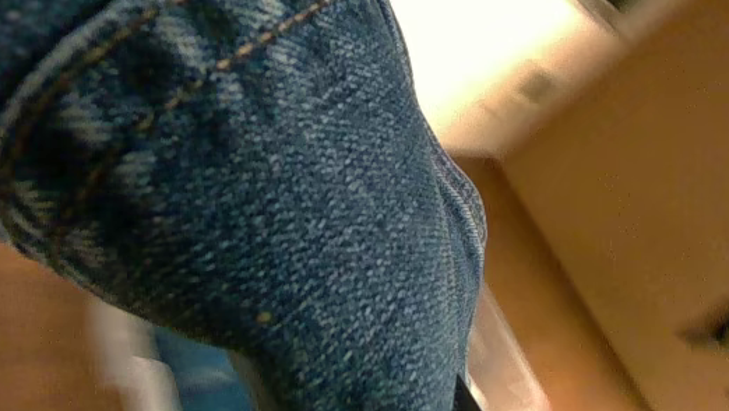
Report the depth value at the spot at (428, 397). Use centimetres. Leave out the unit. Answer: 6.6
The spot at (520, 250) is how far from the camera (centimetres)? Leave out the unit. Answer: 91.9
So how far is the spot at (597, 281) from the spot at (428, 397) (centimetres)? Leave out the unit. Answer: 101.4
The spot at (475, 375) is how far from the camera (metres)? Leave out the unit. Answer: 0.528
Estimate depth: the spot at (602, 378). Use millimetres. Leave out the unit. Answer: 830
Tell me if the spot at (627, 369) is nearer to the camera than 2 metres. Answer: yes
